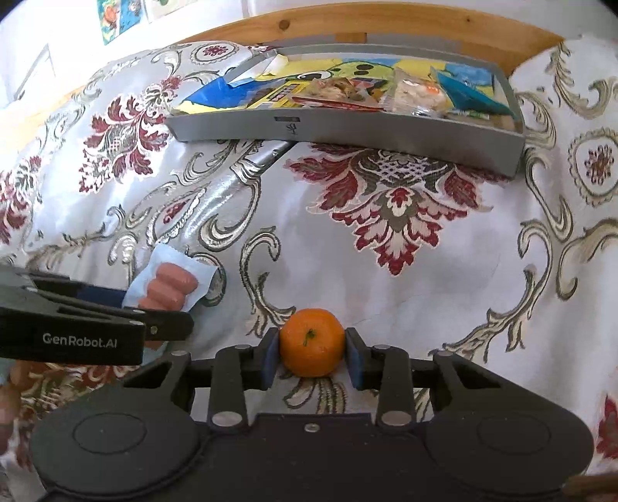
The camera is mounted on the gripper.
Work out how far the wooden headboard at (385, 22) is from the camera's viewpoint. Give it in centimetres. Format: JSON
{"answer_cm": 30}

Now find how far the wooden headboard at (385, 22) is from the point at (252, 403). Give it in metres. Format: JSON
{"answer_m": 0.48}

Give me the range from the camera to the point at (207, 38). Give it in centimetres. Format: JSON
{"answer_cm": 39}

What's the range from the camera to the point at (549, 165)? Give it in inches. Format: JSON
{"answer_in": 6}

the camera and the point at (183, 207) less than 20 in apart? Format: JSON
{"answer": true}

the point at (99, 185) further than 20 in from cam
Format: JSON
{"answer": false}

